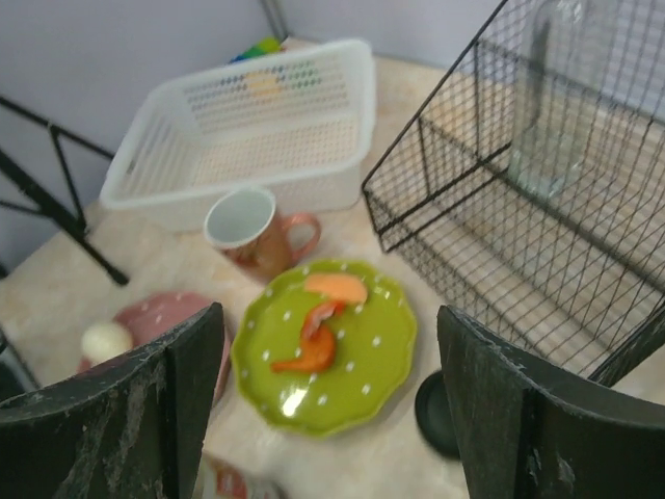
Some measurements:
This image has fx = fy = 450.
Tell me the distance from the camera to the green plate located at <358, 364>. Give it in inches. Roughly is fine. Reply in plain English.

From where the picture was taken, the green plate located at <358, 364> is about 18 inches away.

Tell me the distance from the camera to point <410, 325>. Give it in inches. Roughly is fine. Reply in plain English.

From where the picture was taken, point <410, 325> is about 17 inches away.

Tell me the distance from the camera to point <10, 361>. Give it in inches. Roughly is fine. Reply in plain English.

From where the picture was taken, point <10, 361> is about 23 inches away.

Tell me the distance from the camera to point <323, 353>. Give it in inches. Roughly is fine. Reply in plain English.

From where the picture was taken, point <323, 353> is about 17 inches away.

